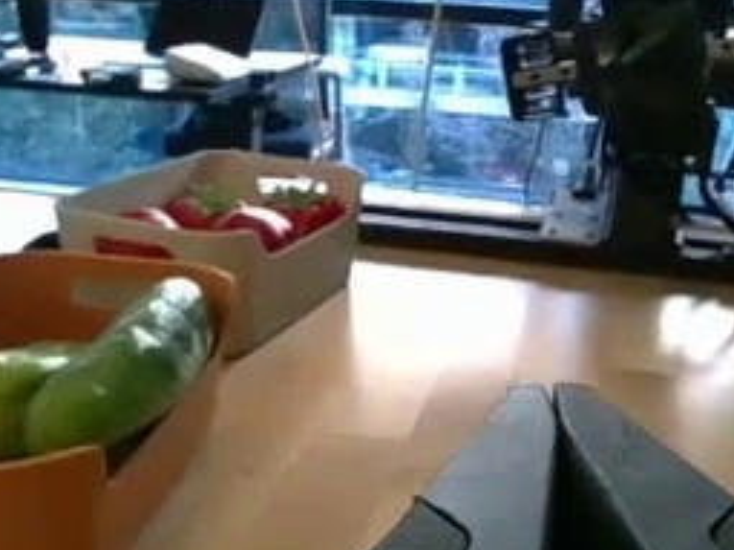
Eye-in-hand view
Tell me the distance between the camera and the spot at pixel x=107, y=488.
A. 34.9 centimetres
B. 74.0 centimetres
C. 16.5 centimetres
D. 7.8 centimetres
A
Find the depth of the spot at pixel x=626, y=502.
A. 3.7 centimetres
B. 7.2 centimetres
B
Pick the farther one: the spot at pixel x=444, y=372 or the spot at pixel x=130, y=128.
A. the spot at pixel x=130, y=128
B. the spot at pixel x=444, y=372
A
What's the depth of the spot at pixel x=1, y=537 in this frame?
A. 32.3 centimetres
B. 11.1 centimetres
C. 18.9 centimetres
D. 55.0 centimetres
A
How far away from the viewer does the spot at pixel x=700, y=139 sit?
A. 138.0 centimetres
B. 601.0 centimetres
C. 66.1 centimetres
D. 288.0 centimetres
C
